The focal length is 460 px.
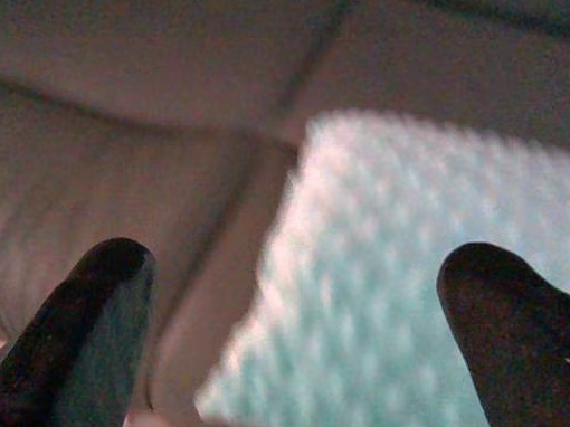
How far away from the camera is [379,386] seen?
207mm

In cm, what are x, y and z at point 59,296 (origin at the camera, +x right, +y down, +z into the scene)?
(-3.7, 1.4, 7.4)

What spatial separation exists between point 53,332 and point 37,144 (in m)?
0.389

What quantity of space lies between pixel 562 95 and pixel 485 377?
0.436 m

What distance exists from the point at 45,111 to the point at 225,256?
0.796ft

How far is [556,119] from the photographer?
41.6 centimetres

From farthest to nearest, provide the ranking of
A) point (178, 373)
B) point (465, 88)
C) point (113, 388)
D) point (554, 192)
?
point (465, 88) > point (178, 373) > point (554, 192) > point (113, 388)

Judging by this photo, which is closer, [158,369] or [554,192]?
[554,192]

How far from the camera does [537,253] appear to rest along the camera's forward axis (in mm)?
223

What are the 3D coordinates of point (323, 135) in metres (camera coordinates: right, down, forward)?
(0.027, -0.054, 0.322)

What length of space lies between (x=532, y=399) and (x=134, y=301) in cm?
7.1

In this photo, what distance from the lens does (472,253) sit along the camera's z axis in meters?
0.096

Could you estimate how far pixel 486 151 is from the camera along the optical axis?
25.3 centimetres

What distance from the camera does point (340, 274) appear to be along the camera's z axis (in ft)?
0.774

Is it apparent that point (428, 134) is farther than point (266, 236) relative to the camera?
No

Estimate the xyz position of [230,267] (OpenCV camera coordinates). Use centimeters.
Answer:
(-4.0, 4.0, 33.2)

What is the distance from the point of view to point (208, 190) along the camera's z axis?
0.370m

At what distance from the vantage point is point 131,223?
0.351 meters

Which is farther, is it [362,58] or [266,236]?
[362,58]

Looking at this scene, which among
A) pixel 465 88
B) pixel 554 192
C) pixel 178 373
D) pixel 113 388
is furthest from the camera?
pixel 465 88

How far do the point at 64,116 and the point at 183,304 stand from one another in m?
0.233

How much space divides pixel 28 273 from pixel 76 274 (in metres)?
0.302

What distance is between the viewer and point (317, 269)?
0.240 metres
